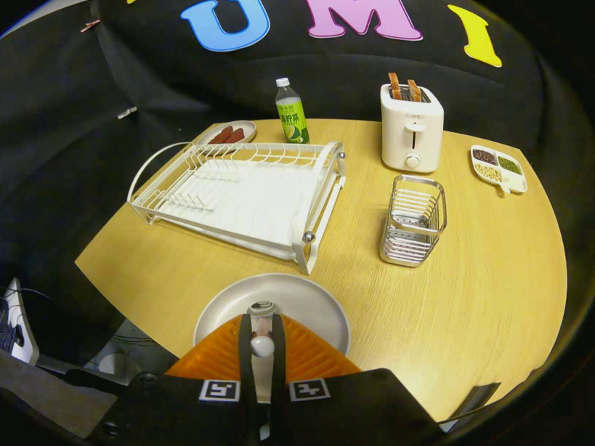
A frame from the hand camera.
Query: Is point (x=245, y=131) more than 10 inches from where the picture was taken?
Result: yep
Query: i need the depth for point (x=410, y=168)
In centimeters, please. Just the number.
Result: 42.5
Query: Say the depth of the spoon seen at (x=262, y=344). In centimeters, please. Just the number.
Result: 10.8
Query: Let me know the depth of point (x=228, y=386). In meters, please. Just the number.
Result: 0.062
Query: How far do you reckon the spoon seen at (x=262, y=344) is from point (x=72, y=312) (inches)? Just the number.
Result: 44.6
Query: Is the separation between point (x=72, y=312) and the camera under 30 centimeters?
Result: nope
